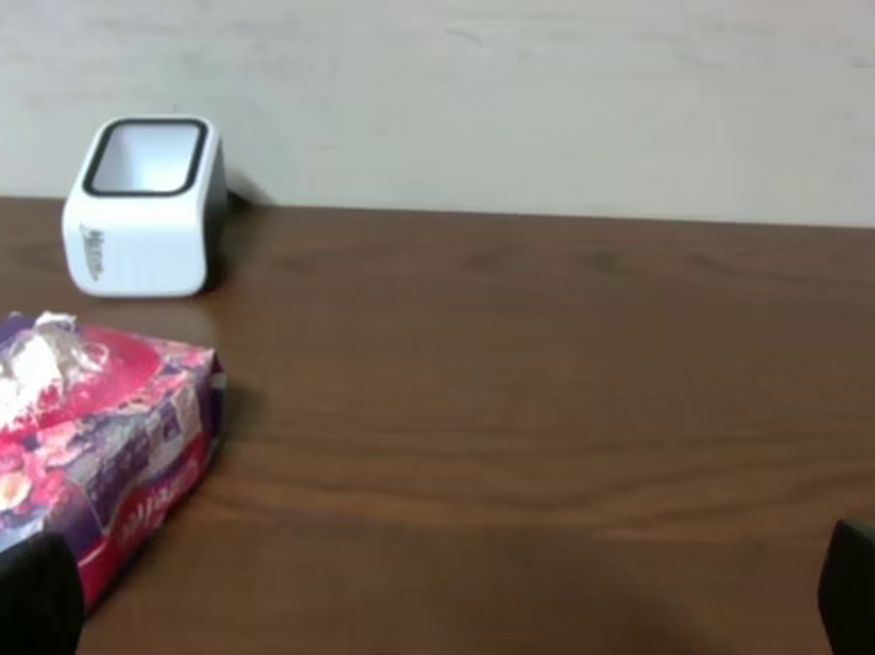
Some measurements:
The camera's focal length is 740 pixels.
Which of the pink package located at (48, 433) or the white barcode scanner could the wrist camera touch with a longer straight move?
=> the white barcode scanner
Suppose a robot drags the white barcode scanner a little to the right. Relative to the image, is that away from the centre or toward the centre?
=> toward the centre
A card covers exactly one half of the image, right or left. Which half must it be if the white barcode scanner is hidden?
=> left
